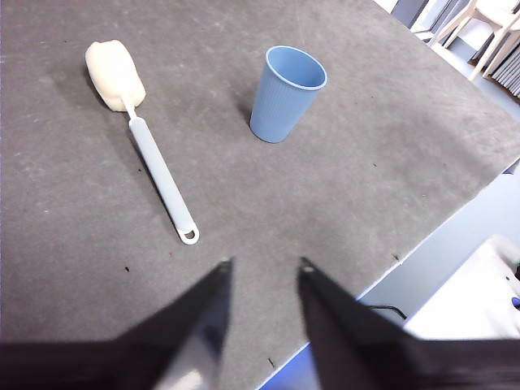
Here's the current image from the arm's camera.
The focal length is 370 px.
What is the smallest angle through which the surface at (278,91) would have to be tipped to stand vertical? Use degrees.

6°

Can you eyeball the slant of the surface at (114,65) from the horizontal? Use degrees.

20°

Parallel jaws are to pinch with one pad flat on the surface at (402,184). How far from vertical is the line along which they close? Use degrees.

0°

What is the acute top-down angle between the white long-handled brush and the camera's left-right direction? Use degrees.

53°

